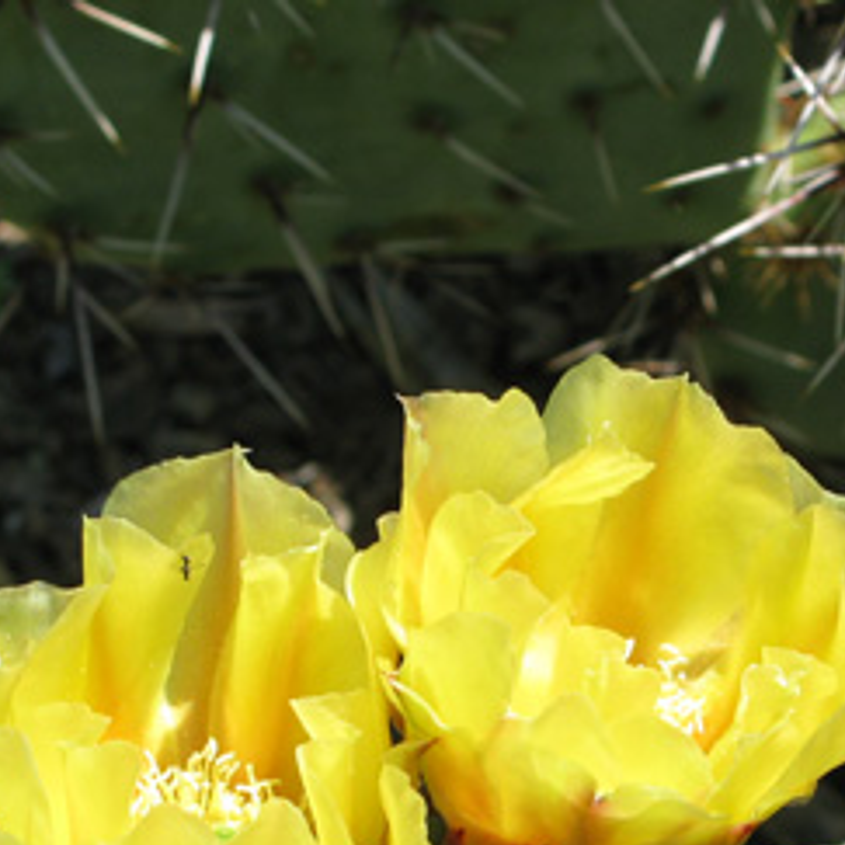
Prompt: please estimate depth for the flower center at (203, 787)
[m] A rough figure will do. Return JSON.
Response: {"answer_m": 0.41}

